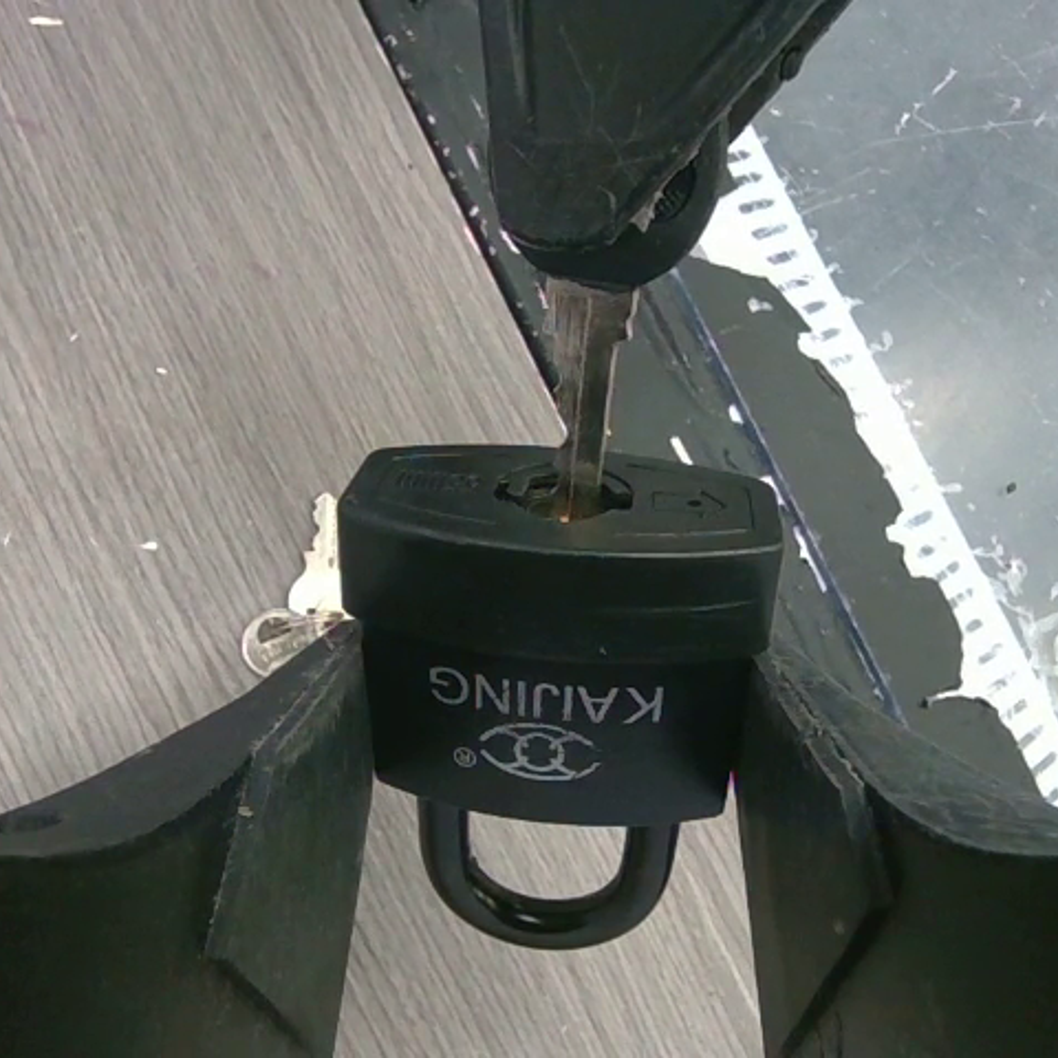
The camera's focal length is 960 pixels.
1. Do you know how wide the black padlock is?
I'd estimate 50 mm.
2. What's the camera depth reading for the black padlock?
117 mm.
